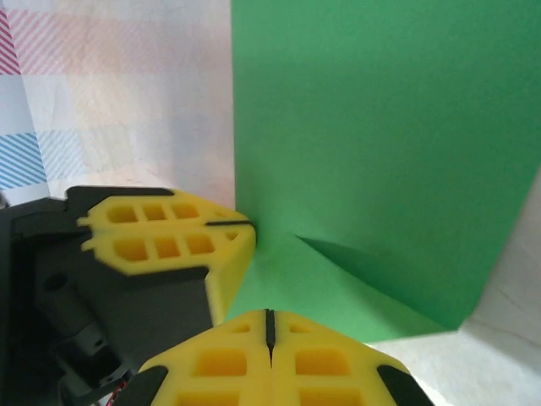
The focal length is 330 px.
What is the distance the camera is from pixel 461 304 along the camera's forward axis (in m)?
0.088

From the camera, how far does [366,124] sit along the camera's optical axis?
0.313 ft

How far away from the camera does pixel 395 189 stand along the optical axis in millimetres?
94

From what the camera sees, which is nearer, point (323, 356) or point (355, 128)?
point (323, 356)

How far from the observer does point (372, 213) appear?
0.101 meters

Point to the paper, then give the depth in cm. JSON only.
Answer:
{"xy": [372, 144], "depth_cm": 9.6}

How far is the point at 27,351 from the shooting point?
0.085 metres

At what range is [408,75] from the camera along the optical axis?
0.273 feet

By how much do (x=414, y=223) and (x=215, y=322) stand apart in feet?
0.270

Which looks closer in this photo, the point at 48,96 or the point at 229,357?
the point at 229,357

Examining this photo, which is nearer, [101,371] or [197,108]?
[101,371]

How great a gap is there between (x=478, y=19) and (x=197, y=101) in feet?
0.379

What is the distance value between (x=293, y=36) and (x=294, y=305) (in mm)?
103

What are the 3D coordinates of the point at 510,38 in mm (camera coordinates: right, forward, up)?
(50, 67, 34)

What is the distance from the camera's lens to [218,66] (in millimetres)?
137

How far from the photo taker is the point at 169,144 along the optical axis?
0.186 metres

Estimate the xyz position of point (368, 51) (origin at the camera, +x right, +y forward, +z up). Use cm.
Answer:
(2.8, 8.9, 4.1)

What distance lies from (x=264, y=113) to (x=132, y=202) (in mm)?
60
